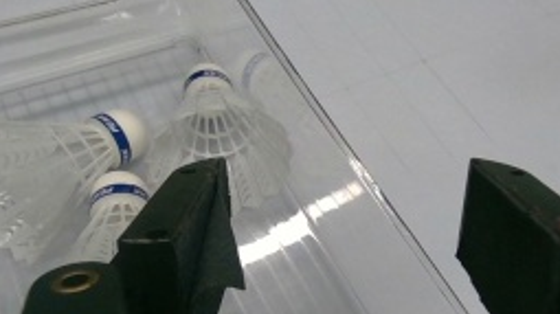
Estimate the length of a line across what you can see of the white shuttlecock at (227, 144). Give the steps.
True size ≈ 5.8 cm
Edges: (174, 119), (285, 172)
Apparent size = √((285 - 174)² + (172 - 119)²) = 123 px
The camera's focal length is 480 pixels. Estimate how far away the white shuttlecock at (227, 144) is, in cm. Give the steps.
Distance from the camera = focal length × true size / apparent size = 480 × 5.8 / 123 = 22.6 cm
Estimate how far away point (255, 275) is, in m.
0.22
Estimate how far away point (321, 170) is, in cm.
25.7
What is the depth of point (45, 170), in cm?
18.2
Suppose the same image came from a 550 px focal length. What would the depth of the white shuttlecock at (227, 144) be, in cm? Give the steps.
Distance from the camera = focal length × true size / apparent size = 550 × 5.8 / 123 = 25.9 cm
